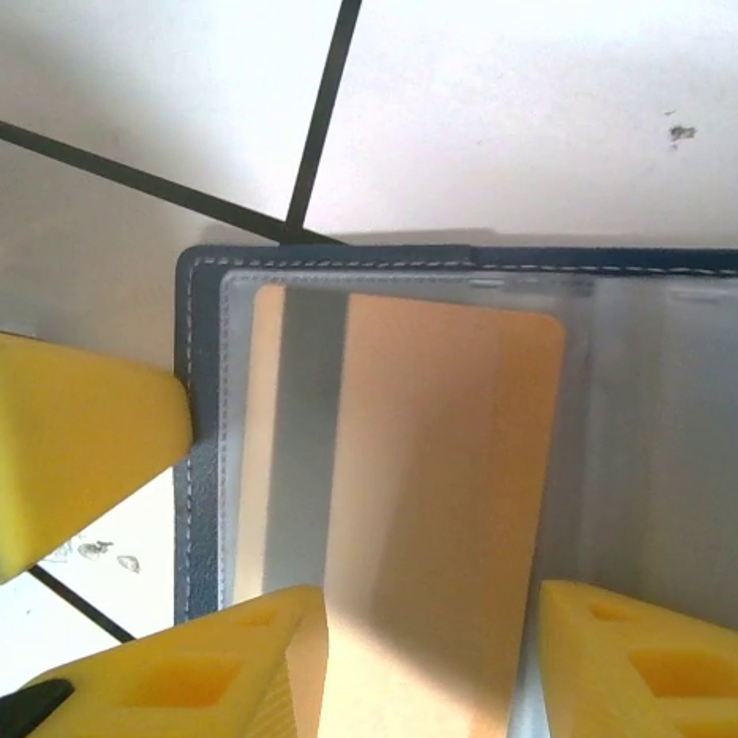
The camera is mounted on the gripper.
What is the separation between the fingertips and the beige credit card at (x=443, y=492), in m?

The gap is 0.018 metres.

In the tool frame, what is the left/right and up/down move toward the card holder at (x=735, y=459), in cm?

It's 4.2 centimetres to the right and 2.5 centimetres up in the gripper's frame.

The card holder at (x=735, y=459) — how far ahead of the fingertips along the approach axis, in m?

0.005 metres.

